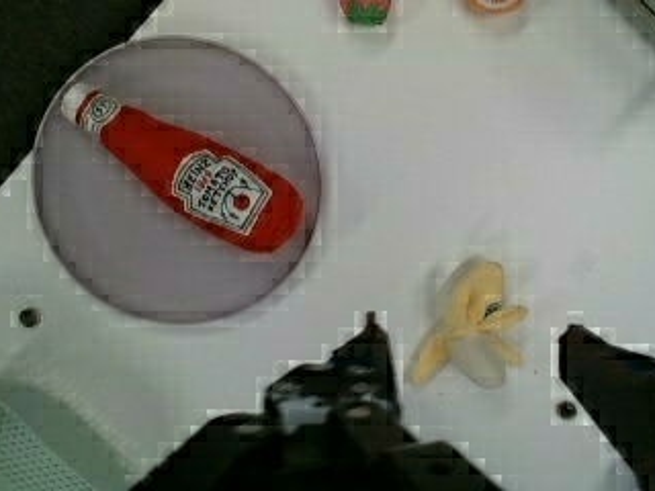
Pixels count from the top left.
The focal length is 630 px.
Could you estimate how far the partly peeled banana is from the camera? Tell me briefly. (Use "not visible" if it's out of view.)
The range from the camera to the partly peeled banana is 54.8 cm.
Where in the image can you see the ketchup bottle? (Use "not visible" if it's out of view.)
(185, 185)
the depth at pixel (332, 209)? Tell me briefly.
Pixel (332, 209) appears at a camera distance of 56.5 cm.
